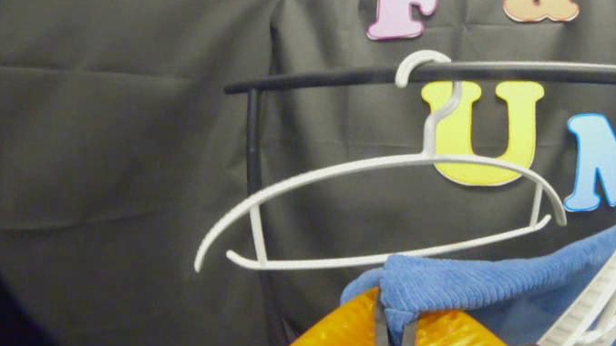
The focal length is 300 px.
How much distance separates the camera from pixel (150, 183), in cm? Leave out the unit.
69.2
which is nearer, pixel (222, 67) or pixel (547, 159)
pixel (547, 159)
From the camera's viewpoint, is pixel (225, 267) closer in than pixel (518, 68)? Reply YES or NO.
NO
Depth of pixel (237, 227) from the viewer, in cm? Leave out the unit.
85.5
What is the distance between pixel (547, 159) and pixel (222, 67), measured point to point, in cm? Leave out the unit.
96.1
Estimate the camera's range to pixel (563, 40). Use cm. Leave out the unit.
46.7
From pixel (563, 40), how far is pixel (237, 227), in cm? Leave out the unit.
112.0
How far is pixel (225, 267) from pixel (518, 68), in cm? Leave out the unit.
87.8
